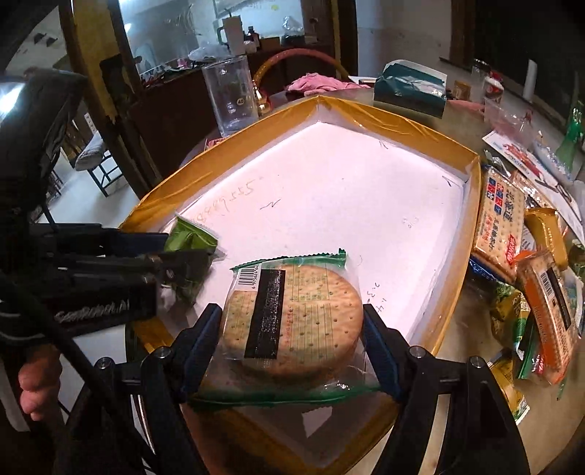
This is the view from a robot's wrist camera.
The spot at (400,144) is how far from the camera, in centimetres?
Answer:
23.3 centimetres.
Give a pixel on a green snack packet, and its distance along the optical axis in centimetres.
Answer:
(190,238), 15.0 centimetres
